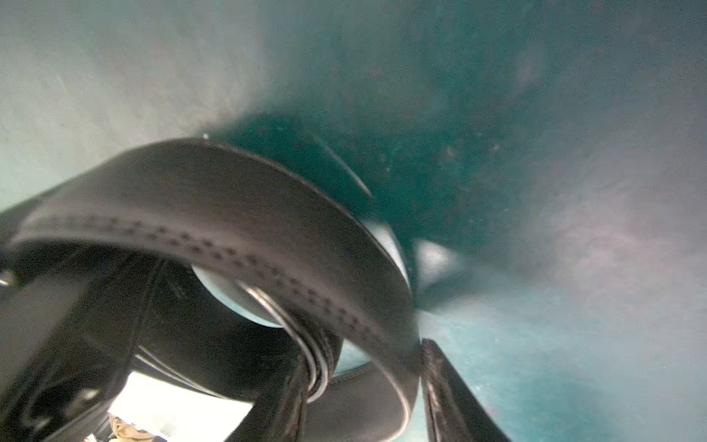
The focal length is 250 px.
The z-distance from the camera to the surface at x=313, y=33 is 2.7 inches.
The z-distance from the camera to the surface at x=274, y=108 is 3.3 inches.
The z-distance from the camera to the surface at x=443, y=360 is 3.2 inches.
